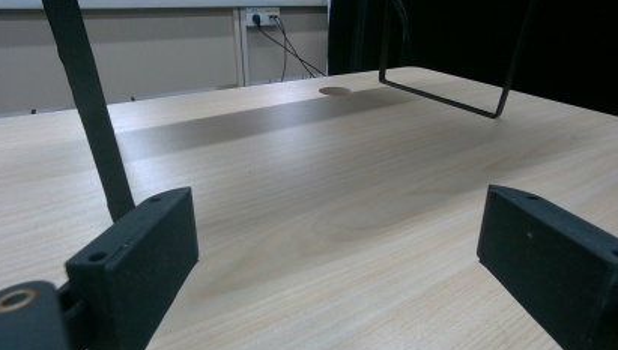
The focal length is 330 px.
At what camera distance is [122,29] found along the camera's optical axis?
1157 mm

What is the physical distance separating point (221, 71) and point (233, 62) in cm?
6.5

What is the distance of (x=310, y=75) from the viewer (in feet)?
5.298

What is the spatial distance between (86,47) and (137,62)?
125.4cm

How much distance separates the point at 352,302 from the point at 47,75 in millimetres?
1386

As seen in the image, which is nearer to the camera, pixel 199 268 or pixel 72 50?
pixel 72 50

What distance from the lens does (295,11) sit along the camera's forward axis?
144.5cm

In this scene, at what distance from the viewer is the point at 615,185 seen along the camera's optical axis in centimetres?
26.8

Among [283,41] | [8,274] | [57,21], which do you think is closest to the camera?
[57,21]

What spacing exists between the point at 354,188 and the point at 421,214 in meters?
0.055

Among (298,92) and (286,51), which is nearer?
(298,92)

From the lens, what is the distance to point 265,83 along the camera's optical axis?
1.510 meters

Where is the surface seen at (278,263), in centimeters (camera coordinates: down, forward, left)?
(5.0, 18.4, 1.7)

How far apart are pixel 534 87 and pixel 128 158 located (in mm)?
952

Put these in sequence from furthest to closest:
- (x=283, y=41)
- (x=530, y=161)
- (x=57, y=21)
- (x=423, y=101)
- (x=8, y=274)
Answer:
(x=283, y=41) > (x=423, y=101) > (x=530, y=161) > (x=8, y=274) > (x=57, y=21)

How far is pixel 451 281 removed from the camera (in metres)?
0.174

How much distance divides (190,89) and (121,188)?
128.7 centimetres

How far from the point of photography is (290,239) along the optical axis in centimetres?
20.3

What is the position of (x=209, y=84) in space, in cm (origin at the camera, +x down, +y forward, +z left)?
(-38.4, 139.2, 42.2)

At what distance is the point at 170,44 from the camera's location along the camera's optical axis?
1.252m

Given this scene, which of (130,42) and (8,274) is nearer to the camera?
(8,274)

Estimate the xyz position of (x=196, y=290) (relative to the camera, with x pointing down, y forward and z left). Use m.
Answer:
(0.059, 0.167, 0.058)

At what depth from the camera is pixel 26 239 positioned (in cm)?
19.9
